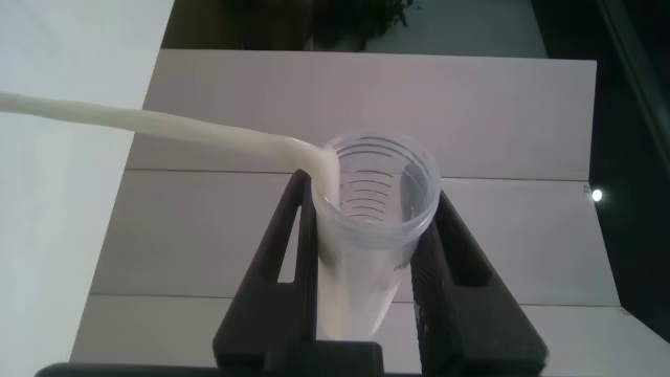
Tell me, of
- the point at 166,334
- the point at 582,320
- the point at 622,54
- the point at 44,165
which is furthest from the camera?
the point at 622,54

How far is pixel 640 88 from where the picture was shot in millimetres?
2543

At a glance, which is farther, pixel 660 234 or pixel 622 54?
pixel 622 54

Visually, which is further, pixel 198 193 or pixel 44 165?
pixel 198 193

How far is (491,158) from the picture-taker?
113.7 centimetres

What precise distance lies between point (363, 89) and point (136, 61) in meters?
0.870

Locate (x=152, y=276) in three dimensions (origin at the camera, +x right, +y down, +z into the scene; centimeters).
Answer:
(-51.6, 24.3, 96.8)

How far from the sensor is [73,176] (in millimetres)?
259

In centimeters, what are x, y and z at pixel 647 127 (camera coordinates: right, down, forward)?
(234.4, -48.3, 249.9)

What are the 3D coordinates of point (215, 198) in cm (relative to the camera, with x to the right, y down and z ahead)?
(-36.3, 2.0, 105.4)

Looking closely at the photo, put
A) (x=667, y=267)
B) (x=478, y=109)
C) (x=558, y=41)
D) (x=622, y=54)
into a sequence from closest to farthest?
(x=478, y=109)
(x=667, y=267)
(x=622, y=54)
(x=558, y=41)

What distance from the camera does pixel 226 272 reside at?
3.202 feet

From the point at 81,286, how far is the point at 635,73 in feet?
11.680

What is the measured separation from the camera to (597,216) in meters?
1.101

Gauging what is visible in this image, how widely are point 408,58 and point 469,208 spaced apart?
54.1cm

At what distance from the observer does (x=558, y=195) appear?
1.120m

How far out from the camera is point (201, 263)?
3.230 feet

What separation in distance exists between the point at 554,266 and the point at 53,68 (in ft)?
4.068

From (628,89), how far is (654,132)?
432 mm

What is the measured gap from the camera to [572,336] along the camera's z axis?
92.4cm

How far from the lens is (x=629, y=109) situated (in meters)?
2.631

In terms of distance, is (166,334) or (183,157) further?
(183,157)

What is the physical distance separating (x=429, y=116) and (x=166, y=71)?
0.877 m
